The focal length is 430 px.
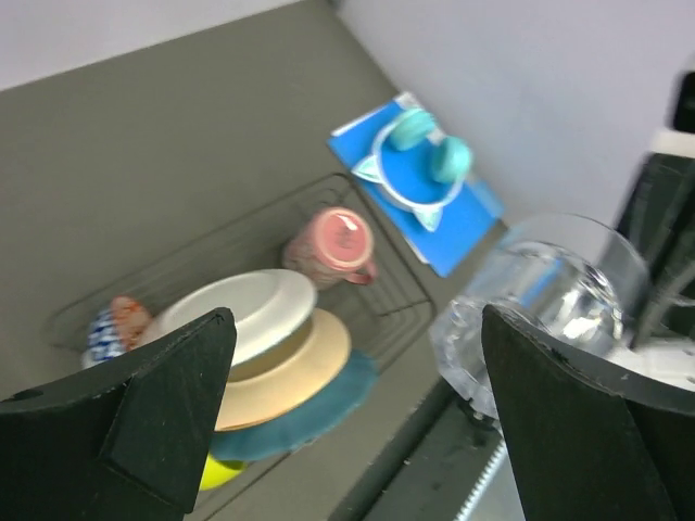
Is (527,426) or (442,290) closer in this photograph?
(527,426)

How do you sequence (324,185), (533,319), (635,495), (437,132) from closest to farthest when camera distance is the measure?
(635,495) → (533,319) → (324,185) → (437,132)

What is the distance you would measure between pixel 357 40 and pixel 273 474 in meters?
0.81

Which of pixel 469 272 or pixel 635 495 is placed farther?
pixel 469 272

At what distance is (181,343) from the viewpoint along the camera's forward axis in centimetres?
10.8

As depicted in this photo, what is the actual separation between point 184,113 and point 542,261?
0.61 metres

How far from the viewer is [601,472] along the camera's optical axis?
74 millimetres

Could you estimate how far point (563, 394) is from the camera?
0.286 ft

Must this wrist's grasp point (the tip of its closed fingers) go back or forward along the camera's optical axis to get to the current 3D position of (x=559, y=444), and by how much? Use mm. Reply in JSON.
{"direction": "back", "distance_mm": 60}

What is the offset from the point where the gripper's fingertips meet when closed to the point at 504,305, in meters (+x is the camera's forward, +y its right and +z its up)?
(0.037, 0.066, 0.000)

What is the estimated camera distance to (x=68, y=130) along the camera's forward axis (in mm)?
566

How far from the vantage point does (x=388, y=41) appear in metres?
0.86

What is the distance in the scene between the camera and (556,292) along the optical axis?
188 mm

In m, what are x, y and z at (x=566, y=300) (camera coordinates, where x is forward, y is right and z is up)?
(0.187, 0.094, -0.017)

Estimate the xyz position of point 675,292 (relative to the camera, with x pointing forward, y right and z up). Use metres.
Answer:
(0.211, 0.163, -0.016)

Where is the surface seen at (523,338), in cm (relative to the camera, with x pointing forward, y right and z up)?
(10.9, 4.4, -2.0)

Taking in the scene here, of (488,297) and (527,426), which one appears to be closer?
(527,426)

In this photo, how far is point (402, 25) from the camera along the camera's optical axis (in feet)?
2.70

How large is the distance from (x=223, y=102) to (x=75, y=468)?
700 millimetres

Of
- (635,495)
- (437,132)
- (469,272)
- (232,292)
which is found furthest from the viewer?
(437,132)

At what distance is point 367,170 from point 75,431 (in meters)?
0.69

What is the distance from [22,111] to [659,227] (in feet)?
2.31

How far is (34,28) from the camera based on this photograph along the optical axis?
509mm

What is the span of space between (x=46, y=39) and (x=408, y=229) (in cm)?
58.4

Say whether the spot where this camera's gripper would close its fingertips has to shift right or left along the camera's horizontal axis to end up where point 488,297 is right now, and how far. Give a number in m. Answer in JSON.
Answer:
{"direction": "right", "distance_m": 0.060}

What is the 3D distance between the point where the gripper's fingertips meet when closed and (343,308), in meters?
0.51

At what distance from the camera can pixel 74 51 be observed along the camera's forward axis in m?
0.57
